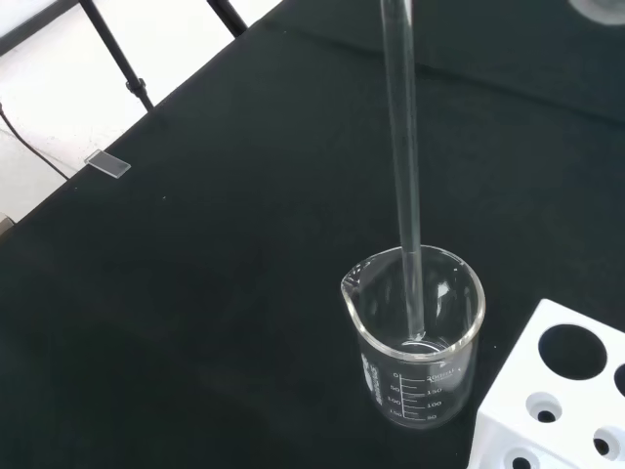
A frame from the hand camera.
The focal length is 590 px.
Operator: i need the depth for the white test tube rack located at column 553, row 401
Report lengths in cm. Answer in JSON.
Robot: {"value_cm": 28}
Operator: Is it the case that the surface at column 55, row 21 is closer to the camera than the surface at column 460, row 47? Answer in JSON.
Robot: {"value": false}
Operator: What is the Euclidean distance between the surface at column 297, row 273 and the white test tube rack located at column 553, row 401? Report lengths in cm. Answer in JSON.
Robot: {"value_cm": 22}
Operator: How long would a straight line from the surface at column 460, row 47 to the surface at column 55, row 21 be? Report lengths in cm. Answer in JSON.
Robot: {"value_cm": 200}
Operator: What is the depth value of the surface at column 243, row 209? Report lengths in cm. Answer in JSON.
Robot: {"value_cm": 50}
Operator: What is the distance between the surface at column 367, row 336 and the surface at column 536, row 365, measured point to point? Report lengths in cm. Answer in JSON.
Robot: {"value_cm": 8}
